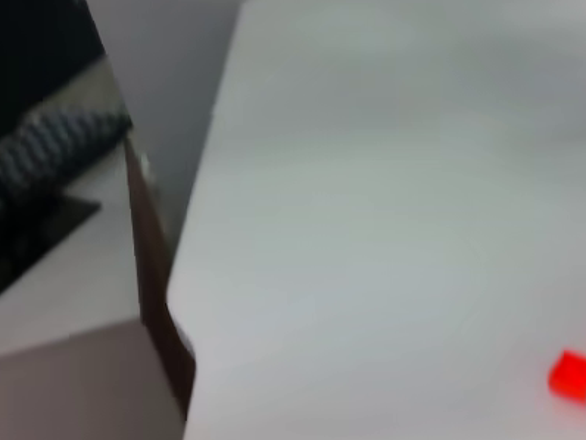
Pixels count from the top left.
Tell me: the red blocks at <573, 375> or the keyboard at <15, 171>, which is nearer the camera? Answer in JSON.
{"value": "red blocks"}
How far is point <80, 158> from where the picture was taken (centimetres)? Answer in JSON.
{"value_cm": 100.0}
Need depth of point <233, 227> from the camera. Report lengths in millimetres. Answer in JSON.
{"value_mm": 492}
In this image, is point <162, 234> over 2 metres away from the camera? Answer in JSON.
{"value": false}
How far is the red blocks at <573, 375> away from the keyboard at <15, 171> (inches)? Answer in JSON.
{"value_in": 29.6}
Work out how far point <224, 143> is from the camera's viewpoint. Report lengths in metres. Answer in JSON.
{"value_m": 0.560}
